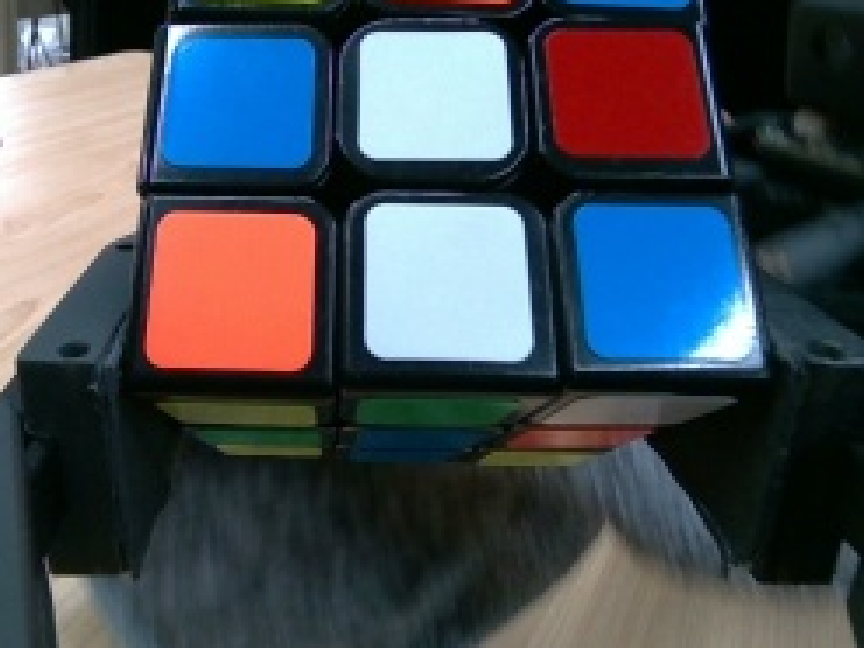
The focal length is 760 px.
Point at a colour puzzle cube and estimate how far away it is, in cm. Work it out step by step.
Location: (442, 257)
Edge pixels: (143, 166), (730, 182)
Size in the image = √((730 − 143)² + (182 − 166)²) = 587 px
True size ≈ 5.8 cm
Depth = focal length × true size / size in the image = 760 × 5.8 / 587 = 7.5 cm
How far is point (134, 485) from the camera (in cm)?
7.8
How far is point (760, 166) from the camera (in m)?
0.20
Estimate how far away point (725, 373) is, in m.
0.07
